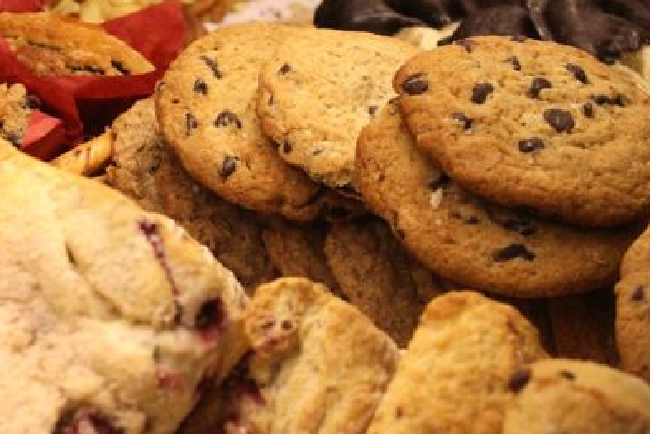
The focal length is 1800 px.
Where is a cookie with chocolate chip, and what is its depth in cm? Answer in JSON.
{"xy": [475, 226], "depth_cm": 59.6}
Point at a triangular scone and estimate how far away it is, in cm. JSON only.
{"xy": [66, 340], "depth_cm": 52.7}
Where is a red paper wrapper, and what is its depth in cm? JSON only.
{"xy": [52, 91], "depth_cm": 75.6}
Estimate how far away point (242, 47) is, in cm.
71.2
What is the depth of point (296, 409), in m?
0.538
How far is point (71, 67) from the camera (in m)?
0.782
